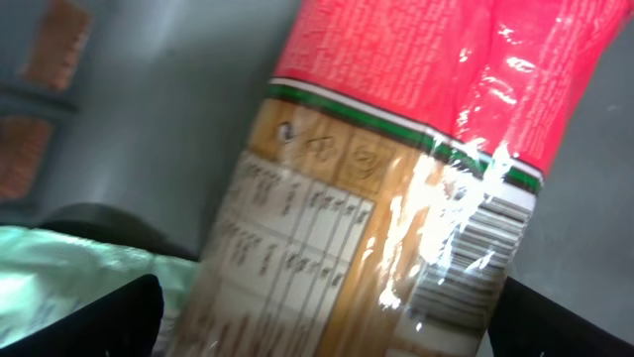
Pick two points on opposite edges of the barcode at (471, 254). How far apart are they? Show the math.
Physical span: about 3.3 cm
Edges: (444, 322), (494, 198)
Span in pixels = sqrt((494 - 444)^2 + (322 - 198)^2) = 134 px
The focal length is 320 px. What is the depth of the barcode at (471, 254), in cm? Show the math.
Distance = focal length * physical span / span in pixels = 320 * 3.3 / 134 = 7.9 cm
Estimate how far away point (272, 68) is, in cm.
11.3
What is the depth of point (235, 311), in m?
0.08
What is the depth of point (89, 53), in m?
0.10
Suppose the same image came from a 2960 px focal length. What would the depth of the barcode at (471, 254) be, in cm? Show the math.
Distance = focal length * physical span / span in pixels = 2960 * 3.3 / 134 = 72.9 cm
